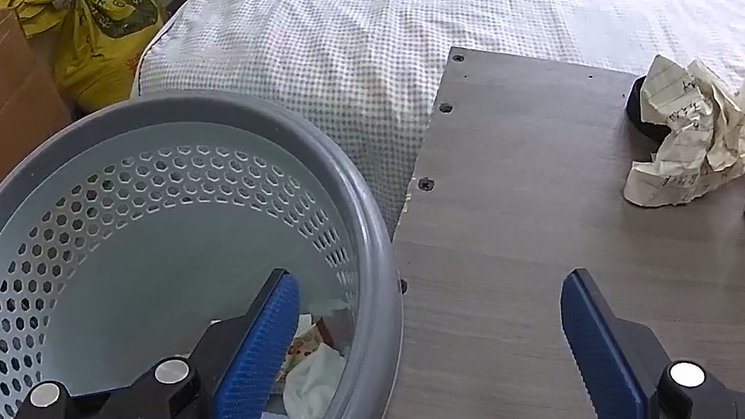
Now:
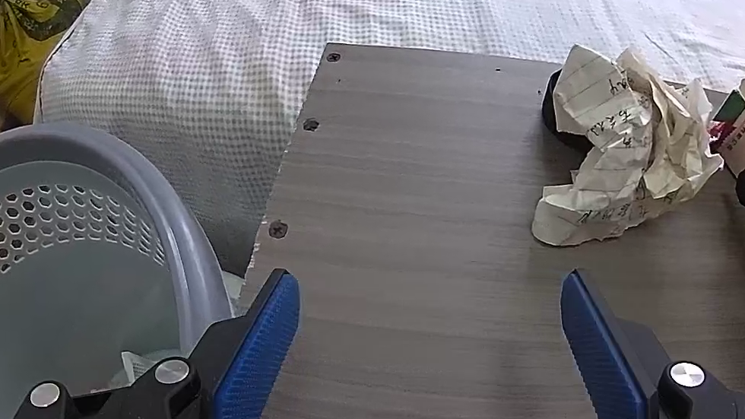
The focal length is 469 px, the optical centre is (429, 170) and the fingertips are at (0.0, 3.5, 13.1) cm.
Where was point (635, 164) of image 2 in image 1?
[701, 144]
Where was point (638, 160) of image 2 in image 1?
[704, 141]
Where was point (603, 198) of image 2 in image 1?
[679, 167]
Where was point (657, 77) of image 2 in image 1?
[716, 83]
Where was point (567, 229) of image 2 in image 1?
[650, 191]
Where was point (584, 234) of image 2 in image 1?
[664, 197]
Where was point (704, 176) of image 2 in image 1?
out of view
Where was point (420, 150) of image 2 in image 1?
[535, 131]
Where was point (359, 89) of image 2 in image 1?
[483, 83]
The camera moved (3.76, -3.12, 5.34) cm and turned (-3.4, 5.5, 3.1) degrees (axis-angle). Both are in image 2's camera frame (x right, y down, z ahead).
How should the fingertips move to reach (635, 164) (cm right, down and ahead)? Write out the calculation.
In image 1: (701, 144)
Lens distortion: too large to triangulate
Depth by eye: about 16.8 cm
Right of the camera: about 7.9 cm
Down from the camera: about -0.2 cm
From the fingertips = (right, down, depth) - fingertips = (7.9, -0.2, 16.8) - (0.0, 3.5, 13.1) = (7.9, -3.7, 3.7) cm
Between the fingers? no
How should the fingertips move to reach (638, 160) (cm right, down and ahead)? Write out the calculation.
In image 1: (704, 141)
Lens distortion: too large to triangulate
Depth by eye: about 16.8 cm
Right of the camera: about 8.1 cm
Down from the camera: about -0.4 cm
From the fingertips = (right, down, depth) - fingertips = (8.1, -0.4, 16.8) - (0.0, 3.5, 13.1) = (8.1, -3.9, 3.7) cm
Between the fingers? no
